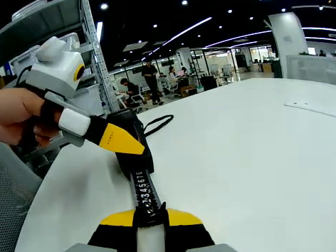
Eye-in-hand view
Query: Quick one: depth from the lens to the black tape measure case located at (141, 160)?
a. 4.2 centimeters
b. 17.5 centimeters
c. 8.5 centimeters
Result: b
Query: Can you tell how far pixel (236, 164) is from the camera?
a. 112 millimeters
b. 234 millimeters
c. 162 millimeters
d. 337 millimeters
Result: c
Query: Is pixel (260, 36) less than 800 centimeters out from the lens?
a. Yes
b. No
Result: a
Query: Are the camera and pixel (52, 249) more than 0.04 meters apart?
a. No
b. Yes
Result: b
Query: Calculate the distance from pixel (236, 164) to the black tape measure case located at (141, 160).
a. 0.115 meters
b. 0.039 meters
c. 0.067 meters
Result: a
